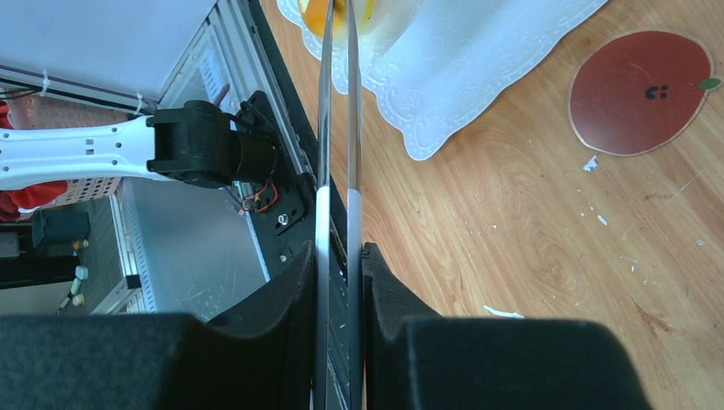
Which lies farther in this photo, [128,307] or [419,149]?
[128,307]

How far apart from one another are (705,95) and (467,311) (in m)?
0.229

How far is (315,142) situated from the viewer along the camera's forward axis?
1.524ft

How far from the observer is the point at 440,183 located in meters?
0.348

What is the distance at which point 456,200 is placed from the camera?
338 mm

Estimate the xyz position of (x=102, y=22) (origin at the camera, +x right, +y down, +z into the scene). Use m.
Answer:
(-0.395, -0.278, 0.561)

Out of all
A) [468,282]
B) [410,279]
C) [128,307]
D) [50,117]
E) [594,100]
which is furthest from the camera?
[128,307]

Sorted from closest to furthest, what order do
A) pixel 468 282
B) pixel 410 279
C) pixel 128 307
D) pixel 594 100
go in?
pixel 594 100
pixel 468 282
pixel 410 279
pixel 128 307

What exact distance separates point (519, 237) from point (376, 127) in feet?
0.601

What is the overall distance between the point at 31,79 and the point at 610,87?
2.539ft

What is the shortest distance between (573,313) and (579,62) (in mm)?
192

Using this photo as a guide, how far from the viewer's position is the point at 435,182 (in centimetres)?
35.1

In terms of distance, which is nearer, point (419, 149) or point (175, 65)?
point (419, 149)

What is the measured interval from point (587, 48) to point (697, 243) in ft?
0.513

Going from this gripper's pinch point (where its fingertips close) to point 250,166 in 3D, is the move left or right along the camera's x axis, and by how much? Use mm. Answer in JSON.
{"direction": "left", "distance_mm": 125}

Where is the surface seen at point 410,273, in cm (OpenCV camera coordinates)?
(5.1, 7.0, 36.5)

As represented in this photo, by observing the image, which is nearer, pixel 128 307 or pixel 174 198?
pixel 174 198

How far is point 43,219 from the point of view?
2.982 meters

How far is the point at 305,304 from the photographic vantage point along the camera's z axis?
8.8 cm

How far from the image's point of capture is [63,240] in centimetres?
303.9

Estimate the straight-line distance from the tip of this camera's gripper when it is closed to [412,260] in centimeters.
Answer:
22.6

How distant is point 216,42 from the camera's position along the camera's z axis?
598mm

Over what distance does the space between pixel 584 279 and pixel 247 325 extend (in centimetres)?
28.2

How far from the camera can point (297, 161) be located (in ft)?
1.541

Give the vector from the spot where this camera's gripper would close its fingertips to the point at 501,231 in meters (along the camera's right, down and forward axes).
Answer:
(0.128, 0.005, 0.163)

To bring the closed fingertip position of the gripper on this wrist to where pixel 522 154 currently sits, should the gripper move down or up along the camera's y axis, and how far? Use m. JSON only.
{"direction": "up", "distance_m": 0.060}

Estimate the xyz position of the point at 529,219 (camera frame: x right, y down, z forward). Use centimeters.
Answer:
(14.0, 1.3, 29.9)
